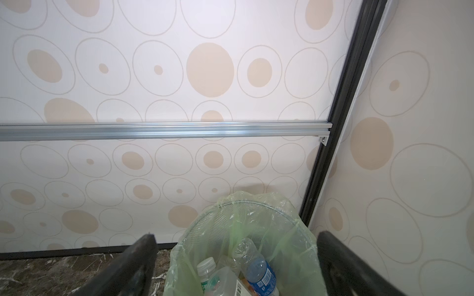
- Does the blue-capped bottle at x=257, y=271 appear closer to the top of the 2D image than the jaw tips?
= no
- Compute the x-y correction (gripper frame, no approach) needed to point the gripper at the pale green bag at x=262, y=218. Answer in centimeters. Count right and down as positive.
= (6.6, 23.9)
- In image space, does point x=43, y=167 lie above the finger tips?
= yes
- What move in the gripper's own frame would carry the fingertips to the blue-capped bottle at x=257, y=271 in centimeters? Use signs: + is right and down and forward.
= (5.3, 34.2, 16.6)
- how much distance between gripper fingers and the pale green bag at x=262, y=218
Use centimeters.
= 33.4
